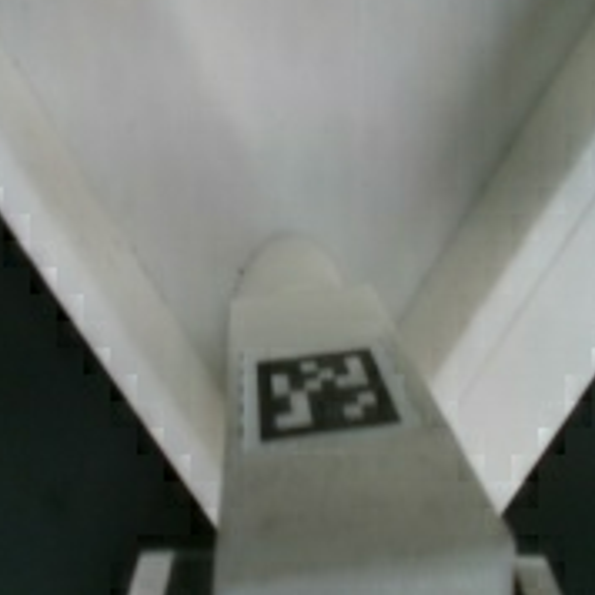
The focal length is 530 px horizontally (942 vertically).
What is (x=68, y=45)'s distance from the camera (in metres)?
0.125

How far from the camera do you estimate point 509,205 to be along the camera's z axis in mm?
129

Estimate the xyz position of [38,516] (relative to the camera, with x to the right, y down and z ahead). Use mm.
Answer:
(-71, 34, 145)

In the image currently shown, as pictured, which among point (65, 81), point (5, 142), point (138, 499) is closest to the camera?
point (5, 142)

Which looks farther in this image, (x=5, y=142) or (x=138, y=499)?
(x=138, y=499)

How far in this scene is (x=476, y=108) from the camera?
0.453 ft

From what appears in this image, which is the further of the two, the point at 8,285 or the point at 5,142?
the point at 8,285

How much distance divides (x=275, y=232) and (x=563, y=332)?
70mm

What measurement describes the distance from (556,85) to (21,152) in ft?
0.416

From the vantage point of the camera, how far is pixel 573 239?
0.389 ft

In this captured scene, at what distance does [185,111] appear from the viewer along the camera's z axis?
0.131 meters

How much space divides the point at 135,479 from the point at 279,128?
0.067 metres

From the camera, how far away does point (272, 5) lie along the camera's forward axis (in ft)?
0.422

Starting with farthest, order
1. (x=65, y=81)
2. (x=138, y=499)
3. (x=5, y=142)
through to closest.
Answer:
1. (x=138, y=499)
2. (x=65, y=81)
3. (x=5, y=142)

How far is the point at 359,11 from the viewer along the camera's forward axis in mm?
131

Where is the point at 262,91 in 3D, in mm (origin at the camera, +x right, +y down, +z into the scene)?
(-9, -29, 132)

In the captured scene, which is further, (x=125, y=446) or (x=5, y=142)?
(x=125, y=446)

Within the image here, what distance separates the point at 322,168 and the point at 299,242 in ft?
0.040

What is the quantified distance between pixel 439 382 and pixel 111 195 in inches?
3.28

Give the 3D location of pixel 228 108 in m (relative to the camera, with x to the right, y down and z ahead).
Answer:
(-0.017, -0.026, 0.131)

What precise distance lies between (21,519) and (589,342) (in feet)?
0.484

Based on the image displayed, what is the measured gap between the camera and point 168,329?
132mm

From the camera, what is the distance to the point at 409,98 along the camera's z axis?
0.445 ft
